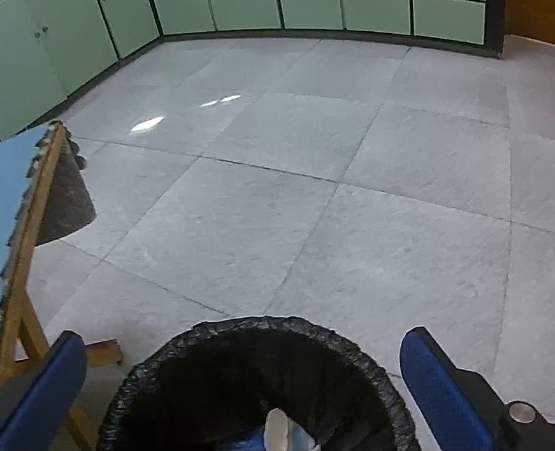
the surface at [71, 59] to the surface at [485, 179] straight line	80 inches
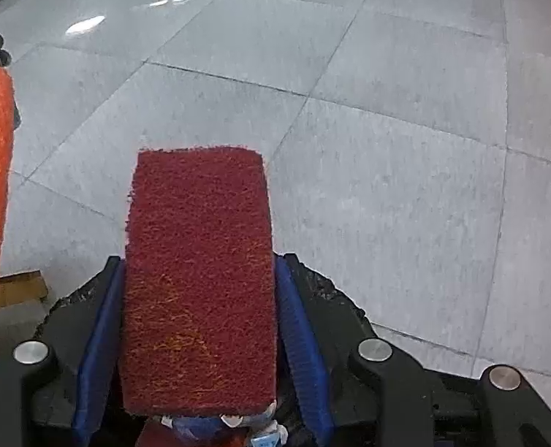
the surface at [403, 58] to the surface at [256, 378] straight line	45 inches
